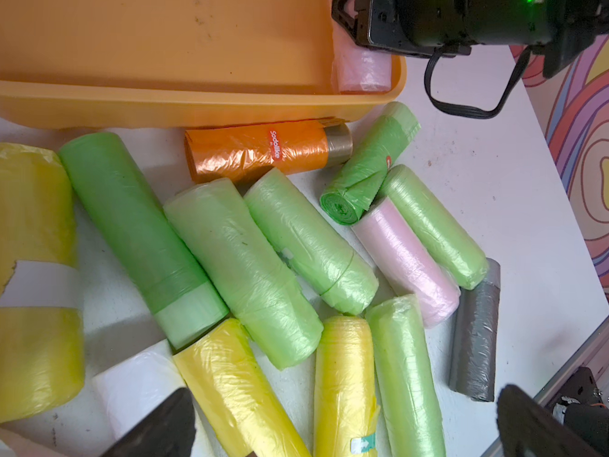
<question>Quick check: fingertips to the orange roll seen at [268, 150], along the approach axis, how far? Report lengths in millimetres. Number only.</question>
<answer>198</answer>
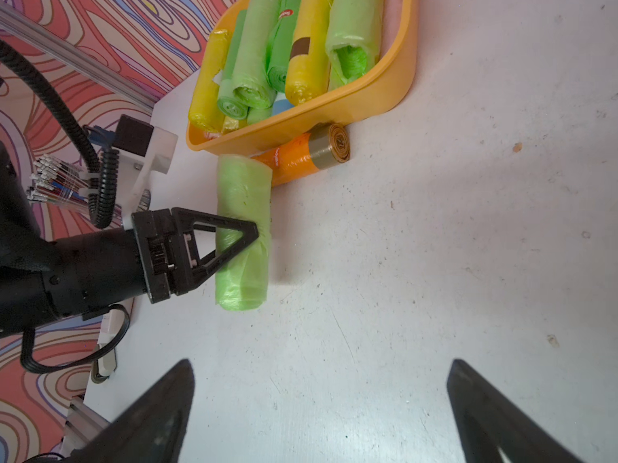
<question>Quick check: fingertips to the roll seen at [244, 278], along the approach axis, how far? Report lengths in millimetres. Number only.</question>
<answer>156</answer>
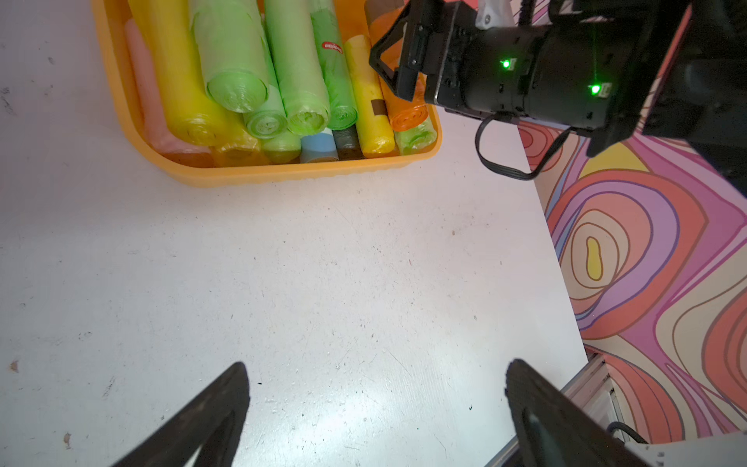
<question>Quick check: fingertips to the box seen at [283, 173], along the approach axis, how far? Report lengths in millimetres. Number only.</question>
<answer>184</answer>
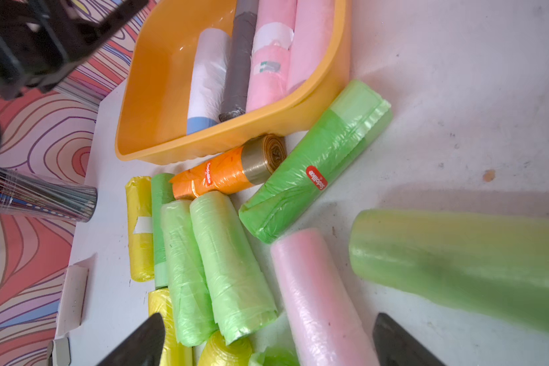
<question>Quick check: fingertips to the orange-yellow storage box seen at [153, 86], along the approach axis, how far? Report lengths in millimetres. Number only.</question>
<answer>379</answer>
